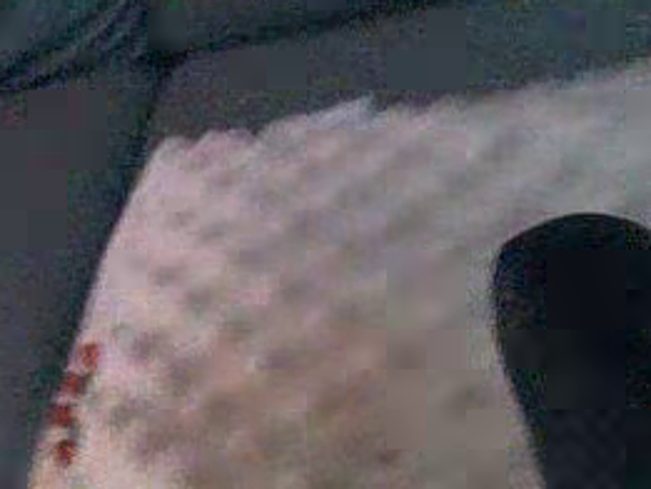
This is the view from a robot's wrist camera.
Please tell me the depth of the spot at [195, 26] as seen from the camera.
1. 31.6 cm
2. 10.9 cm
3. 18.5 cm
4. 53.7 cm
4.
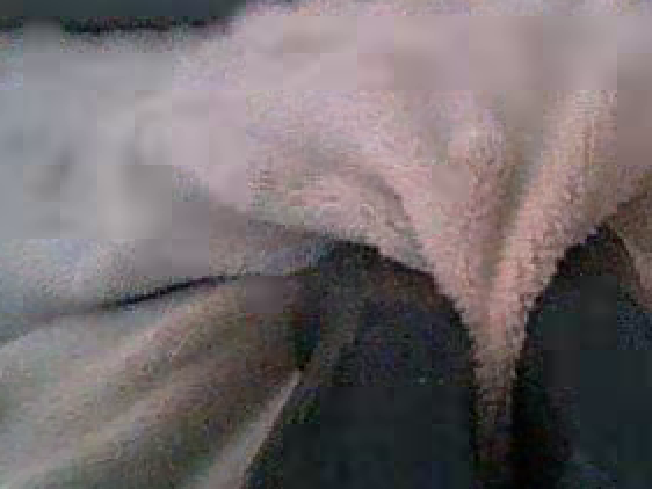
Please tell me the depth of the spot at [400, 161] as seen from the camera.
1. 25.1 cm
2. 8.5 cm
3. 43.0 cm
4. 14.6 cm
2.
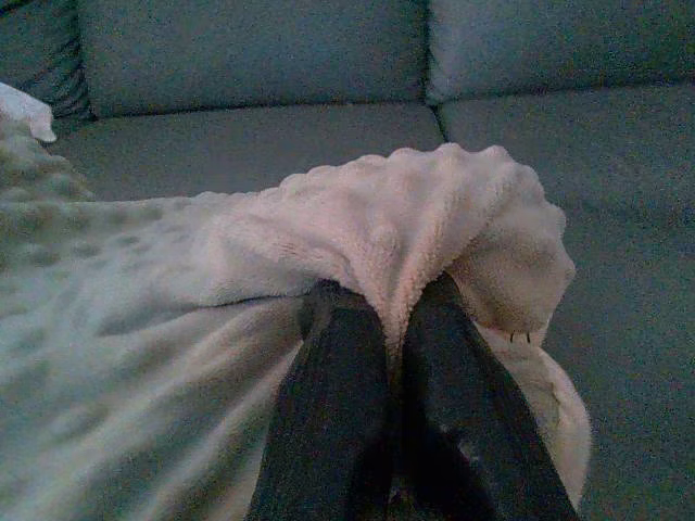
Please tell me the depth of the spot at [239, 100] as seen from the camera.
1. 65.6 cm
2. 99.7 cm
1.
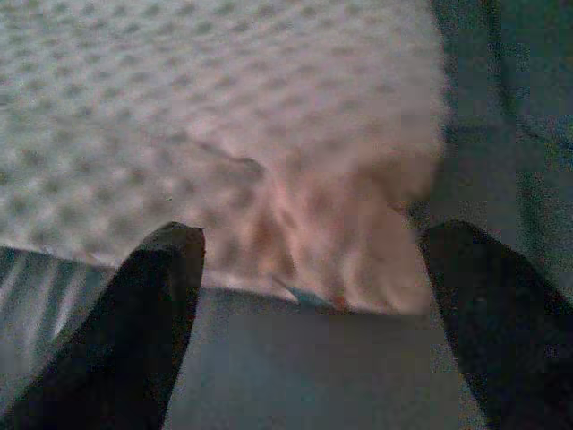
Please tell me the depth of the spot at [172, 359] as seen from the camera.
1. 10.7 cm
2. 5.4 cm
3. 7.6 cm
3.
